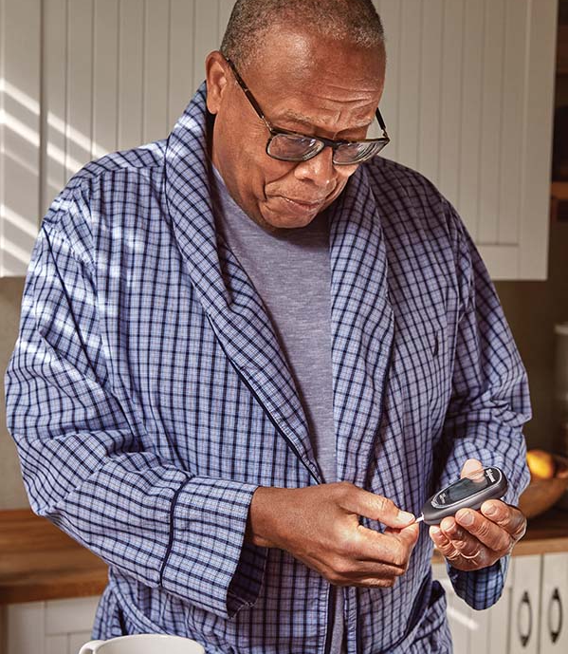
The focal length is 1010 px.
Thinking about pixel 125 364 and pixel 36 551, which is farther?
pixel 36 551

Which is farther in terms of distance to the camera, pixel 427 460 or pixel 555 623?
pixel 555 623

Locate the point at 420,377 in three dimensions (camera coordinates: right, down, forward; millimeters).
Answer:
(171, 63, 1263)

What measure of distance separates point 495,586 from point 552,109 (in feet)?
3.90

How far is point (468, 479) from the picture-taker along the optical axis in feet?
3.43

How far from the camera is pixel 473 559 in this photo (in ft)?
3.72

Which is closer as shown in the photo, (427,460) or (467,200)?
(427,460)

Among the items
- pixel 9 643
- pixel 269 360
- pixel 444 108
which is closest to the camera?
pixel 269 360

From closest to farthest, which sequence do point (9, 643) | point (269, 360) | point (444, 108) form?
point (269, 360)
point (9, 643)
point (444, 108)

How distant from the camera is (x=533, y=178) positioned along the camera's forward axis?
211 cm

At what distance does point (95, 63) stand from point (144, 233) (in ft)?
2.26

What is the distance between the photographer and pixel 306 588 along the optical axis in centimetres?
117

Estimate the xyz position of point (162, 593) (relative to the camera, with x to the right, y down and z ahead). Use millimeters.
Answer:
(-142, 311, 1182)

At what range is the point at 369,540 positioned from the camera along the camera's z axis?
0.99 meters

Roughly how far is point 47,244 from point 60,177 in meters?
0.64

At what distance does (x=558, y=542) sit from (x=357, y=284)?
1.04 metres

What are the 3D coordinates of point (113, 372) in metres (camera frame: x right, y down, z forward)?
(-0.20, 0.05, 1.16)

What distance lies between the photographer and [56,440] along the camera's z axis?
111 cm

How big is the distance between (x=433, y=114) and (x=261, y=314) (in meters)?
0.99

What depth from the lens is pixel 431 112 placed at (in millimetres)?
2014

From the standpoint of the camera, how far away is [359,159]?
1117mm

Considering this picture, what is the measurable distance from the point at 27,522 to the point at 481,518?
131 centimetres

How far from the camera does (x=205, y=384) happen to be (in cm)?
117
